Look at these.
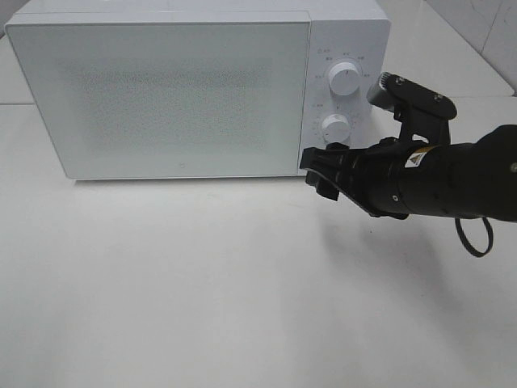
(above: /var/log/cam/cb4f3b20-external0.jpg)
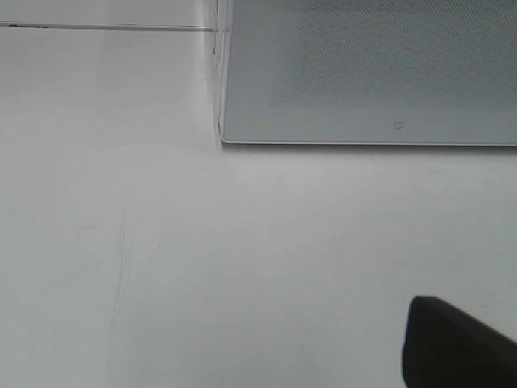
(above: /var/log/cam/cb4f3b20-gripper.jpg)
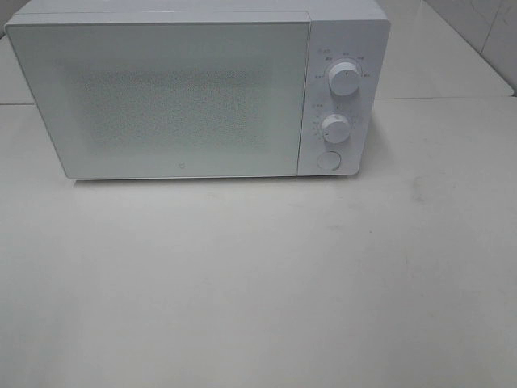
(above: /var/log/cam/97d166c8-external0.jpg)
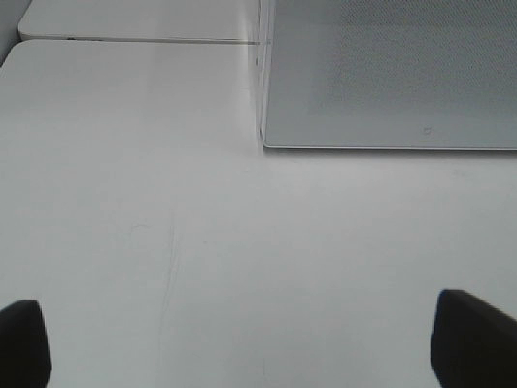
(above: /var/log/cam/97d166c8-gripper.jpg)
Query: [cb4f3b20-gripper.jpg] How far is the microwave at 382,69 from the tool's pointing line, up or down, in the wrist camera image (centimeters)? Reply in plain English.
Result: In the wrist camera image, the vertical offset of the microwave at 382,69 from the gripper's pointing line is 2.7 centimetres up.
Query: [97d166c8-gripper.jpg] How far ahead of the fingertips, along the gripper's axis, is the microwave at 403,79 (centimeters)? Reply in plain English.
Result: The microwave at 403,79 lies ahead of the gripper tips, along the gripper axis, by 37.2 centimetres.
